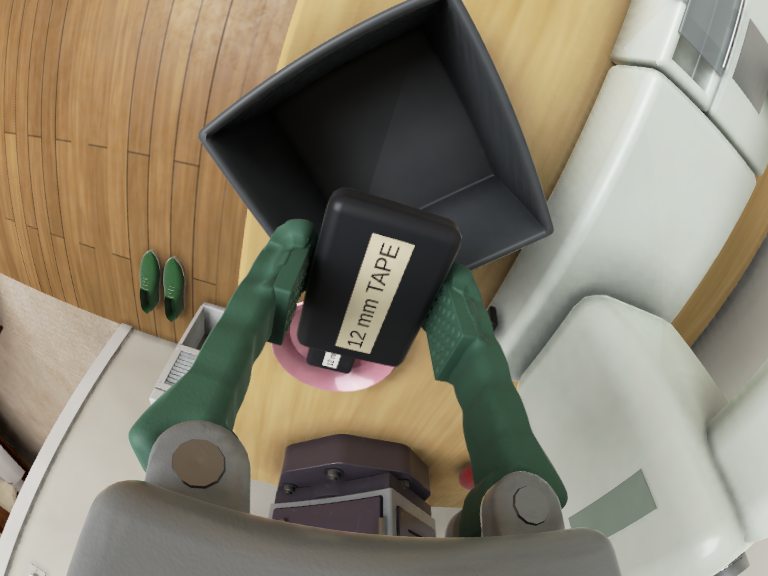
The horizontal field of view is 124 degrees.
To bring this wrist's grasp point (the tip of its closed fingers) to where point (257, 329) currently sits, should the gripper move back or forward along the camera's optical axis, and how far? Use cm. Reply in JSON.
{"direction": "back", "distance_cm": 5.0}

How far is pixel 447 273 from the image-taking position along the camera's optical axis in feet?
0.40

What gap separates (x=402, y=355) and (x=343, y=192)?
6.8cm

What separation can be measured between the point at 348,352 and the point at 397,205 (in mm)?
61

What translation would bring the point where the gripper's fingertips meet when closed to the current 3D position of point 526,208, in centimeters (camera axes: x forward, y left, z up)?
(5.4, -8.6, 4.1)

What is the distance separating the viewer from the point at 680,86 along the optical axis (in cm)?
14.8

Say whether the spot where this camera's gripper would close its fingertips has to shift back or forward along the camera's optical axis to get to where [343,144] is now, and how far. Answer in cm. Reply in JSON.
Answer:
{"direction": "forward", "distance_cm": 9.6}

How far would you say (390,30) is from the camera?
0.481ft

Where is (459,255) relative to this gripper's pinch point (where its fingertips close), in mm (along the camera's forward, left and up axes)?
(53, -45, 13)

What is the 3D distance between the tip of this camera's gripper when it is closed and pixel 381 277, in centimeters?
1.8

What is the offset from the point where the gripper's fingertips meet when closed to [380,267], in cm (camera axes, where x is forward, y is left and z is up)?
(-1.9, -0.3, 0.2)

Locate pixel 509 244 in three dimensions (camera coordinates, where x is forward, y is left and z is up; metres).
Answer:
(0.173, -0.064, 0.022)

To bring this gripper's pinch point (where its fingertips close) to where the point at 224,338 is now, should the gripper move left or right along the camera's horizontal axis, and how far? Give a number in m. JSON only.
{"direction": "left", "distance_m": 0.032}

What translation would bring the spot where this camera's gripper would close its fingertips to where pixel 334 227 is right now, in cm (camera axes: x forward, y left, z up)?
(-2.7, 1.1, 1.4)

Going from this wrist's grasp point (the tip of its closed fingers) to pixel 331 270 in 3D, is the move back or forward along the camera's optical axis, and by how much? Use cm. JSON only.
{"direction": "back", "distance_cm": 1.8}

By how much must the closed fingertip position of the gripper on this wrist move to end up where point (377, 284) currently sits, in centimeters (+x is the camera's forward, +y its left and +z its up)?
(-1.6, -0.2, -0.3)

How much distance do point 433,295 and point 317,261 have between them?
4.2 cm

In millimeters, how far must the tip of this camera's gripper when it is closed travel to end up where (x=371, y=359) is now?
34

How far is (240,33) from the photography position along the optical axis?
761 millimetres

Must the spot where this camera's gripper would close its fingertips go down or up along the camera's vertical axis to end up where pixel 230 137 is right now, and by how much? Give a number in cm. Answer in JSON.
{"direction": "up", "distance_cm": 7.2}
